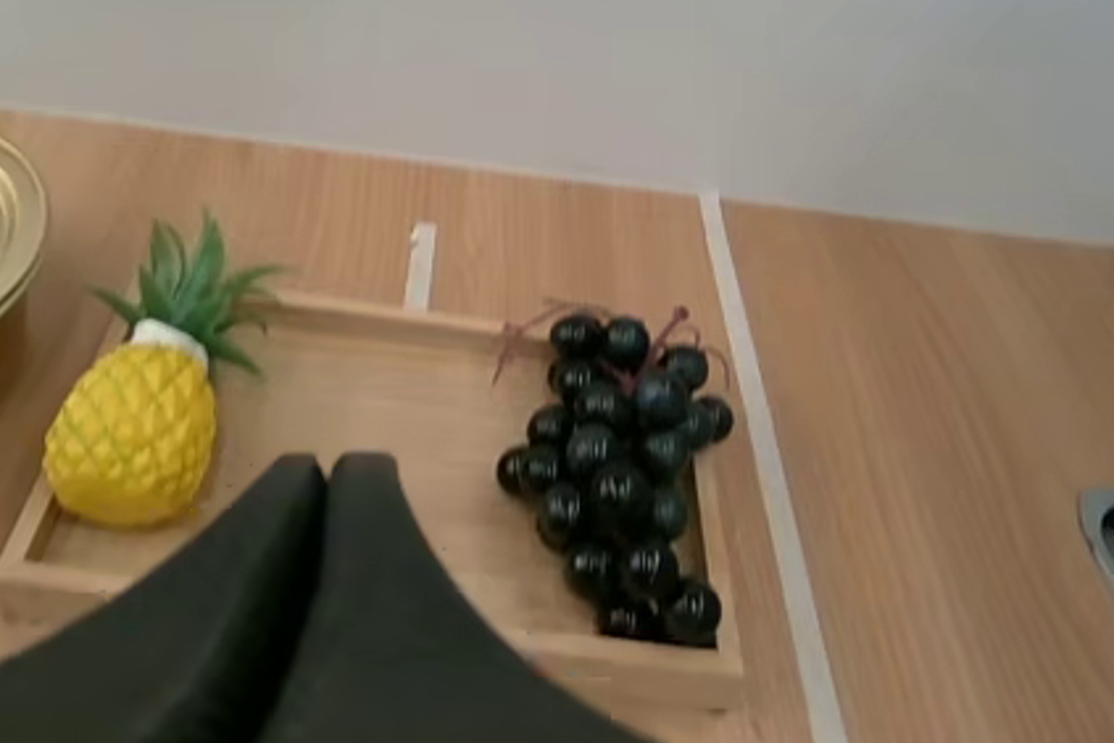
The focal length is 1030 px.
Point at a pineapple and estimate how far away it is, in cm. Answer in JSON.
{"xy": [130, 443], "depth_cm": 35.1}
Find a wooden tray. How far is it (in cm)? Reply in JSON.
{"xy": [364, 378], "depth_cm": 45.6}
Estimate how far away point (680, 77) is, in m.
0.559
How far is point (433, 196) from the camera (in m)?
0.578
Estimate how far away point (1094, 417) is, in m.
0.499
